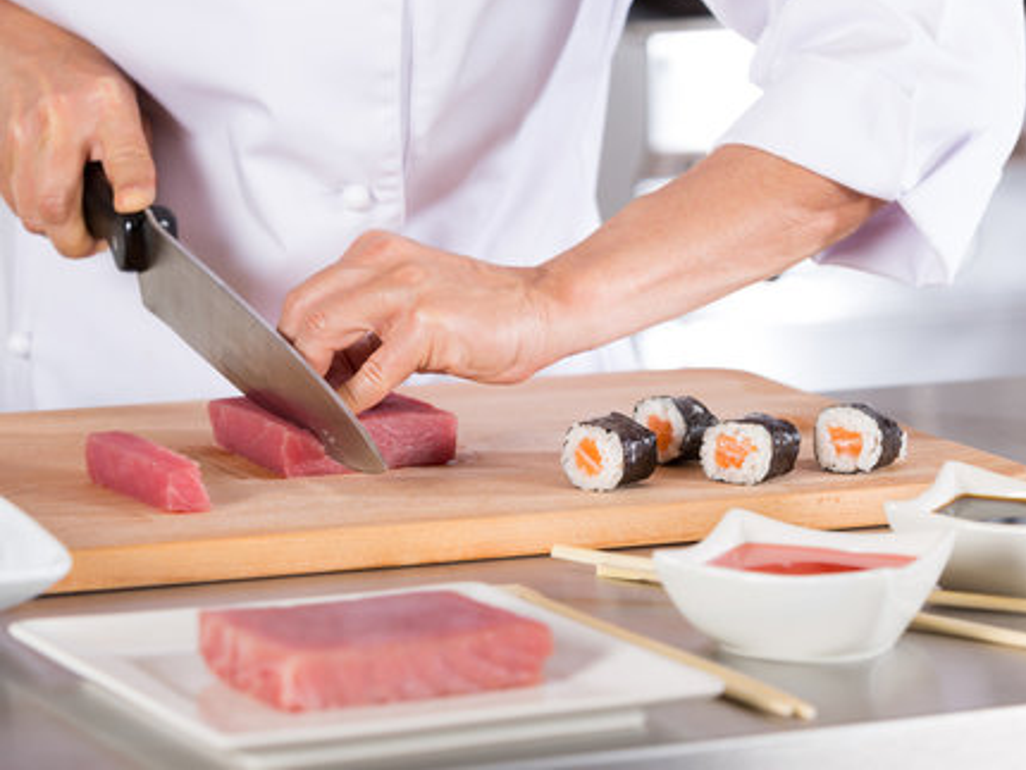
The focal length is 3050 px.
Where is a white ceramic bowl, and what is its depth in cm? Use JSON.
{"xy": [807, 597], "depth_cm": 106.3}
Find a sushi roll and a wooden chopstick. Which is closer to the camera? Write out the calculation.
Sushi roll: at (750, 449), depth ≈ 129.5 cm
Wooden chopstick: at (938, 597), depth ≈ 115.3 cm
Depths: 115.3 < 129.5
Answer: wooden chopstick
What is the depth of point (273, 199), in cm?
155.3
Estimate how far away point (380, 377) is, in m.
1.329
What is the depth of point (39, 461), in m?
1.365
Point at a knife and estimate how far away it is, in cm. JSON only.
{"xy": [223, 325], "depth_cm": 135.4}
